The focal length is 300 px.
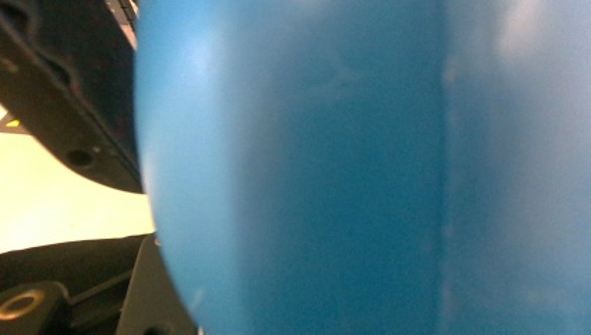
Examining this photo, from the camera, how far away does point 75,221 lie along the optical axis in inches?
42.55

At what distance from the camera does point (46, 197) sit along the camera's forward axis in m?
1.145
